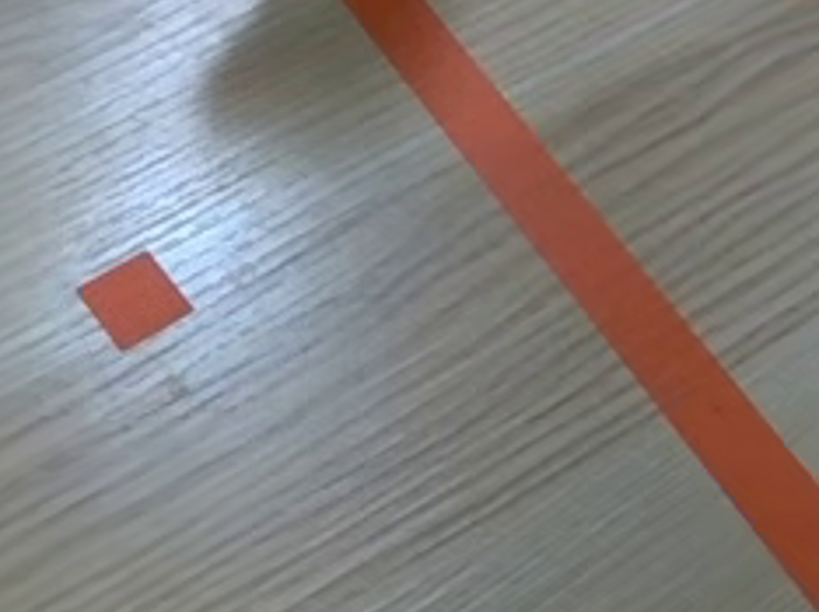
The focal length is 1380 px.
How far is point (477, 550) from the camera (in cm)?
29.8
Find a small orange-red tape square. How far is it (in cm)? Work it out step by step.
Location: (131, 299)
Edges: (99, 323), (169, 276)
Size in pixels = sqrt((169 - 99)^2 + (323 - 276)^2) = 84 px
Physical size ≈ 2.0 cm
Depth = focal length * physical size / size in pixels = 1380 * 2.0 / 84 = 32.9 cm
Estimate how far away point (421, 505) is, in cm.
30.3
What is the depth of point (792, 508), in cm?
30.5
